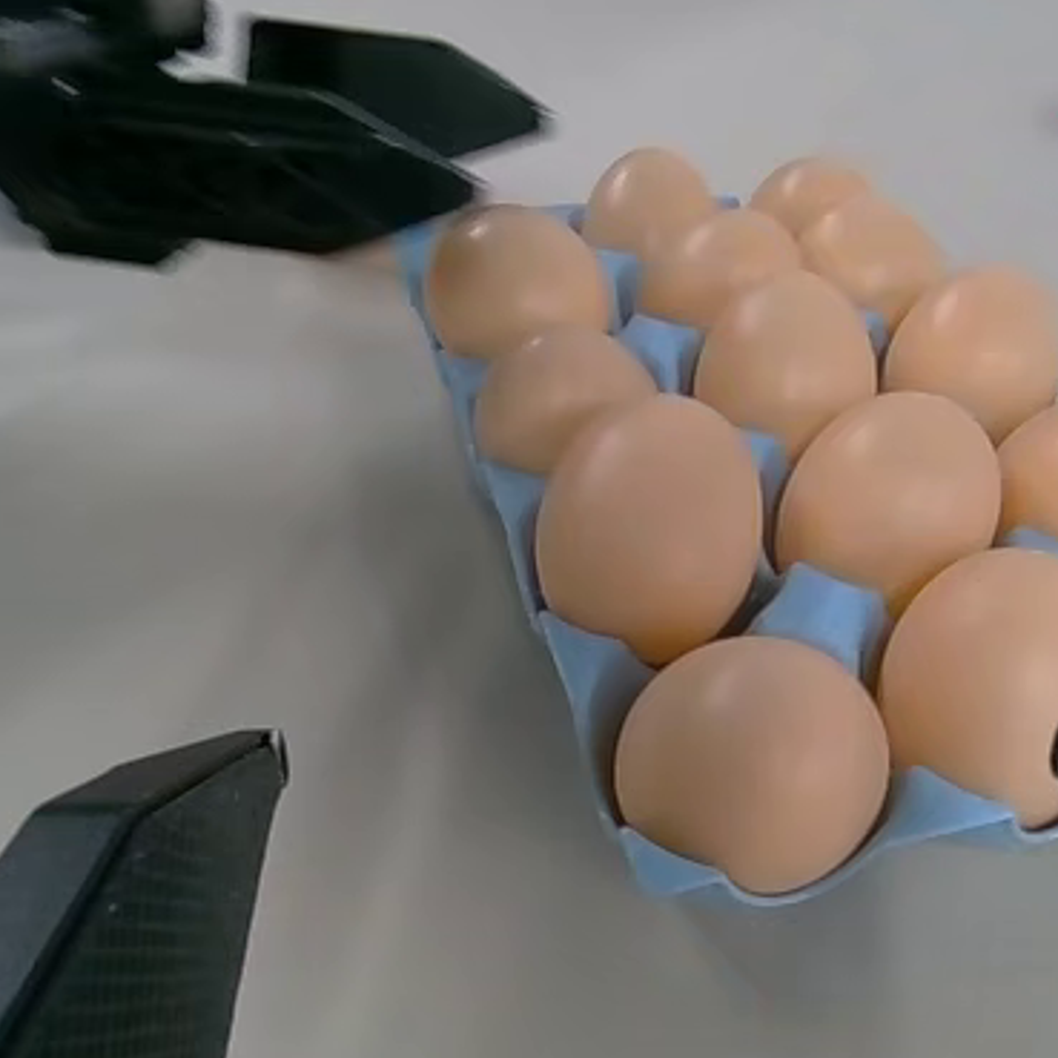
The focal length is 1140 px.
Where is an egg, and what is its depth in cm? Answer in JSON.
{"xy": [755, 761], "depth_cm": 16.5}
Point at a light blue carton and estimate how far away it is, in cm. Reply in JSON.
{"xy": [804, 603], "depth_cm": 19.9}
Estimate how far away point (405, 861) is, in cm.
19.5
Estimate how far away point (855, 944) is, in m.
0.188
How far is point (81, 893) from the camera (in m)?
0.067
